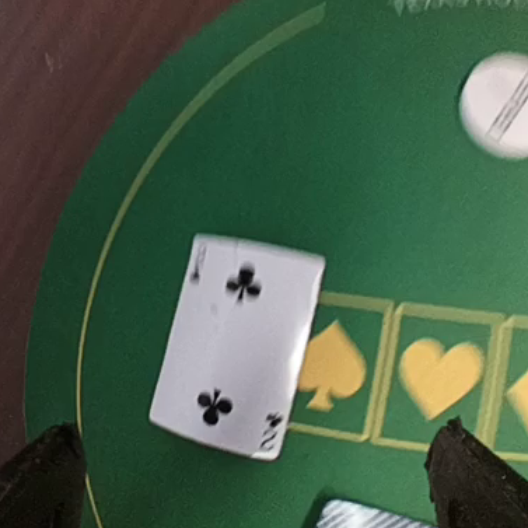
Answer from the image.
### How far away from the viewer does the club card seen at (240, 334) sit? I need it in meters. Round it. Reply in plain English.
From the viewpoint of this photo, the club card seen at (240, 334) is 0.19 m away.

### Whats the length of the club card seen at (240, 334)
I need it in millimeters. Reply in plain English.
The estimated length of the club card seen at (240, 334) is 87 mm.

